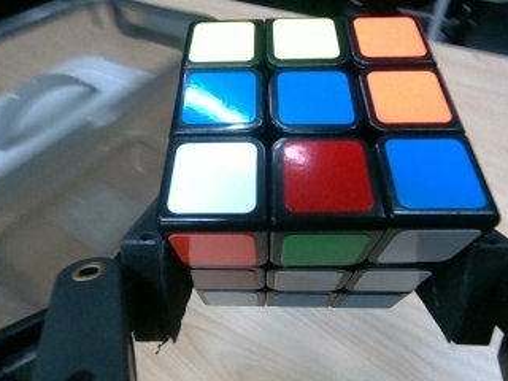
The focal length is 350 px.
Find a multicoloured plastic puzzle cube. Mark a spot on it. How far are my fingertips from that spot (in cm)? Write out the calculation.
Where the fingertips would meet: at (291, 210), depth ≈ 11.2 cm
Multicoloured plastic puzzle cube: at (324, 194), depth ≈ 6.5 cm
Ahead = object depth - fingertip depth = 6.5 - 11.2 = -4.7 cm
Right of the fingertips ≈ 0.2 cm
Down from the fingertips ≈ -0.6 cm
Straight-line distance = sqrt(ahead^2 + right^2 + down^2) = sqrt((-4.7)^2 + 0.2^2 + (-0.6)^2) = 4.7 cm
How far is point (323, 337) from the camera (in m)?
0.217
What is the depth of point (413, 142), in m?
0.069
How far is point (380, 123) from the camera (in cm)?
7.1
